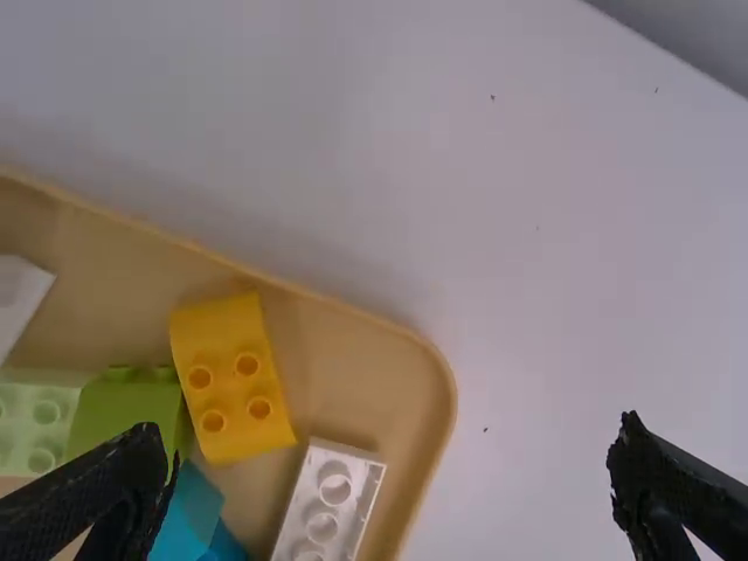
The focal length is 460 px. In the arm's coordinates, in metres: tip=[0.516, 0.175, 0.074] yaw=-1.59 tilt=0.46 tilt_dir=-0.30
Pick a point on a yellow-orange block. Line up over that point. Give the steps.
Yellow-orange block: at (230, 379)
Spot straight below the gripper: (354, 366)
Gap right in the image: about -0.045 m
Gap up in the image: about 0.000 m
Image right, in the arm's axes = (cos(yaw), sin(yaw)) = (cos(-1.59), sin(-1.59)) = (-0.019, -1.000)
Image up, in the arm's axes = (-sin(yaw), cos(yaw)) = (1.000, -0.019)
Move = gap right * image right + gap up * image up = -0.045 * (-0.019, -1.000) + 0.000 * (1.000, -0.019) = (0.001, 0.045) m
Goal = tip + move = (0.516, 0.175) + (0.001, 0.045) = (0.517, 0.220) m
Distance to move = sqrt(0.001^2 + 0.045^2) = 0.045 m
Lined up before moving (within 0.02 m)? 0.045 >= 0.02, so no
